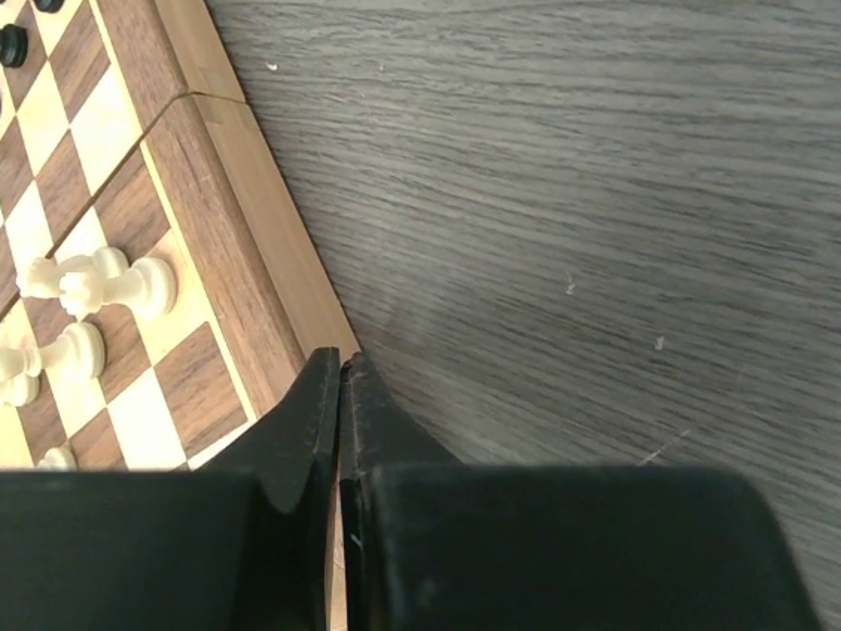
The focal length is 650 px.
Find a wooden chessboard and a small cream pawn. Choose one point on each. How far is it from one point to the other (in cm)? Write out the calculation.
Wooden chessboard: at (124, 162), depth ~ 19.2 cm
Small cream pawn: at (142, 289), depth ~ 18.0 cm
Difference in the image plane ~ 3.9 cm
Depth difference = 19.2 - 18.0 = 1.2 cm
Straight-line distance = sqrt(difference in the image plane**2 + depth difference**2) = sqrt(3.9**2 + 1.2**2) = 4.1 cm
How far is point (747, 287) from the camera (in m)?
0.115
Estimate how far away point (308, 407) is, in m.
0.102
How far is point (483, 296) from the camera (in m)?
0.148
